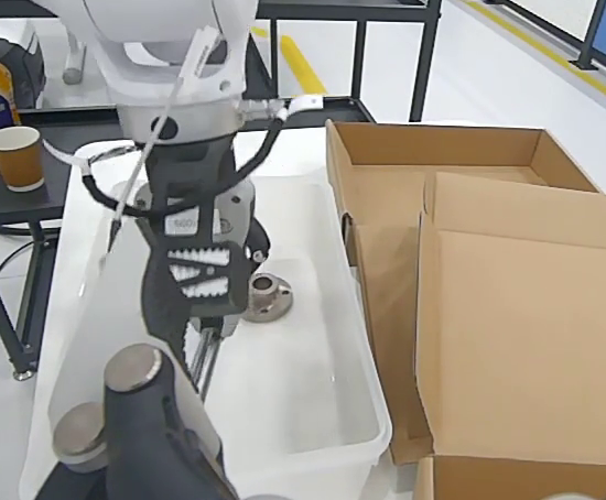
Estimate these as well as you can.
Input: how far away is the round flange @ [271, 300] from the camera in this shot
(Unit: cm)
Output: 50.7 cm.
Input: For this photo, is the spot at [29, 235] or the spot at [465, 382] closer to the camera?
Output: The spot at [465, 382].
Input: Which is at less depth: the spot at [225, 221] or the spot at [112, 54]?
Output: The spot at [112, 54].
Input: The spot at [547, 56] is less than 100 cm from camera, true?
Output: No.
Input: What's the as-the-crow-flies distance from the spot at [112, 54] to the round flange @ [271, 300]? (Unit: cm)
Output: 25.0 cm.
